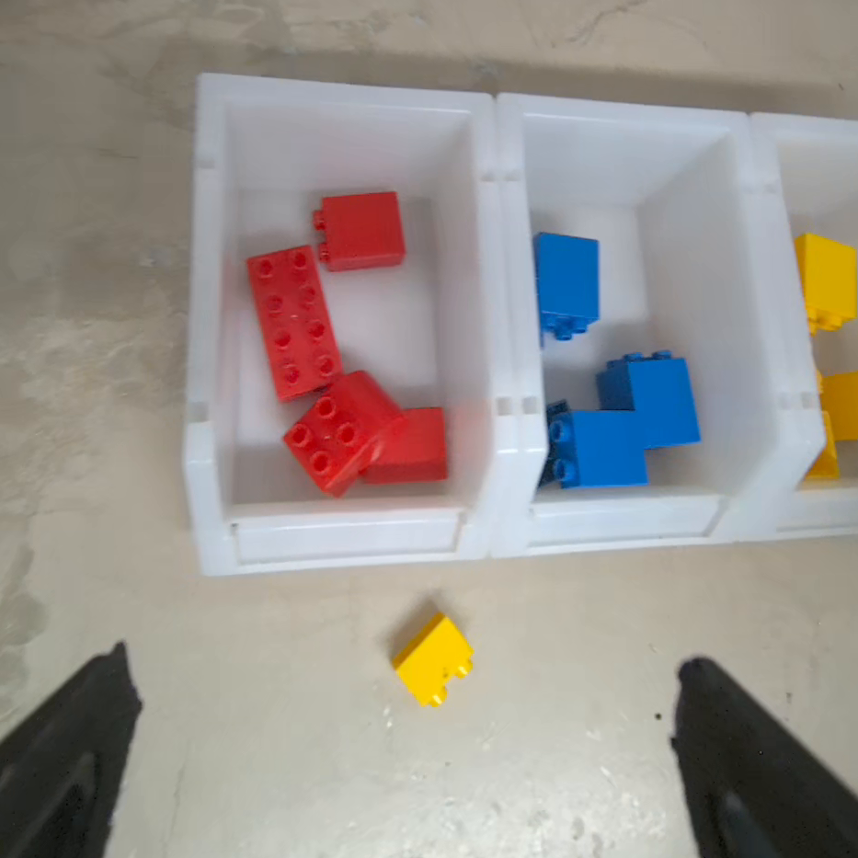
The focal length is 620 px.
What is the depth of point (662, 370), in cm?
29.8
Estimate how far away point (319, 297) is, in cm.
28.8
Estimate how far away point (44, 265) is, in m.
0.293
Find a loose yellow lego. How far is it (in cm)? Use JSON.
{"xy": [433, 659], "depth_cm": 27.1}
